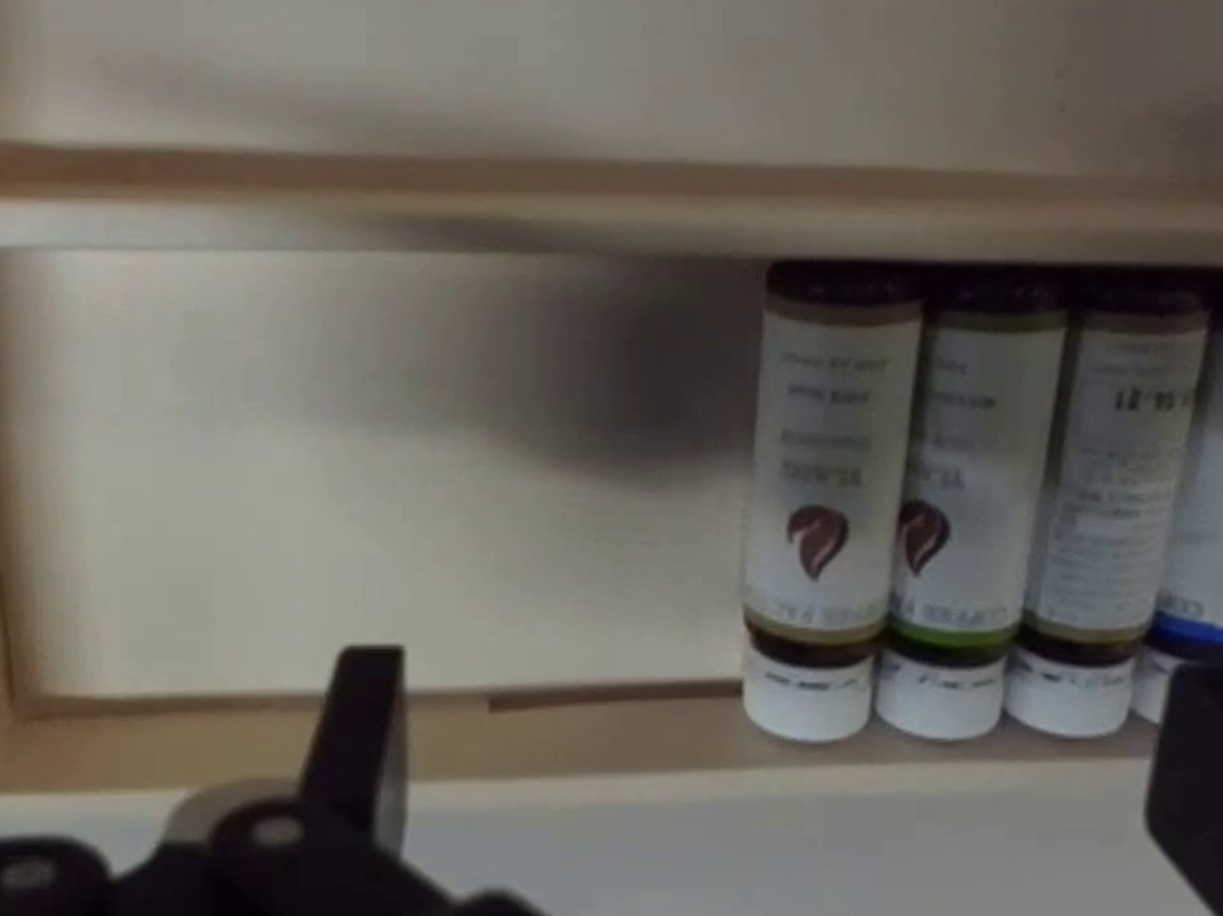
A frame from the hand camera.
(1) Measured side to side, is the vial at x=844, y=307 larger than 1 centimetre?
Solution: Yes
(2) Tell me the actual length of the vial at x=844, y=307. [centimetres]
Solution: 8.1 centimetres
